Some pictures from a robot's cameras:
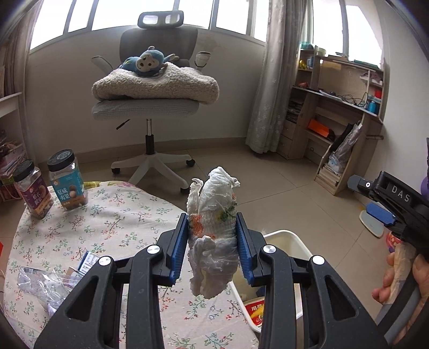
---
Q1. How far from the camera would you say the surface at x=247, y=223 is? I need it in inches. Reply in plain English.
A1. The depth is 30.5 in.

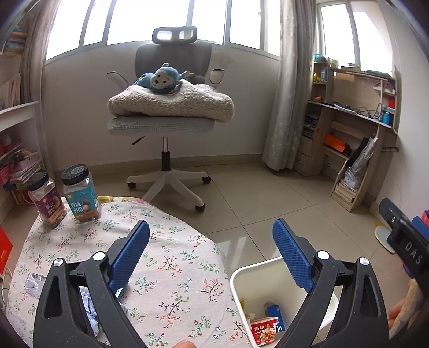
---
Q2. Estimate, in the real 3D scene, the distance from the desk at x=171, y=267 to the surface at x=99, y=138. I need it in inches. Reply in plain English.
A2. 46.7 in

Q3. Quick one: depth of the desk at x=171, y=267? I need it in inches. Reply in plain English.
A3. Somewhere near 12.6 in.

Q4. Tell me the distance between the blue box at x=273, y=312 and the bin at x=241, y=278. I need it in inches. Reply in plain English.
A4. Looks like 9.3 in.

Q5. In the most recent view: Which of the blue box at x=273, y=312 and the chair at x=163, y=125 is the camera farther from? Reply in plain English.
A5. The chair is the farther one.

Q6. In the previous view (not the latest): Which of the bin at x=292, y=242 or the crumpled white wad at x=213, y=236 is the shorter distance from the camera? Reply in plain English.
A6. The crumpled white wad sits closer.

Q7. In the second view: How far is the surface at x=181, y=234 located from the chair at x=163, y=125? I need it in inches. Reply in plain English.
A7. It comes to 16.2 in.

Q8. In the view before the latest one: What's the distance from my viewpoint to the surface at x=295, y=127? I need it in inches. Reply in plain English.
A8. Maybe 51.9 in.

